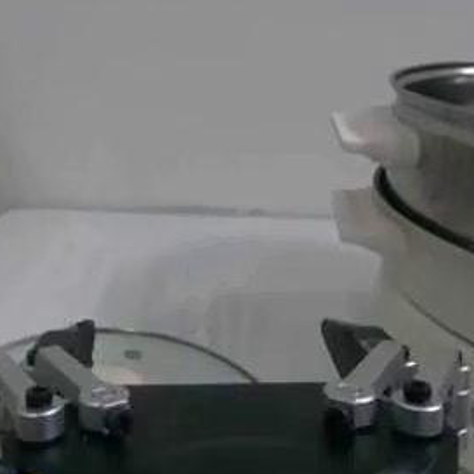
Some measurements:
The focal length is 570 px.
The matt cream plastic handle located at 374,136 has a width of 0.046 metres.
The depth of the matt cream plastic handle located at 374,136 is 0.342 metres.
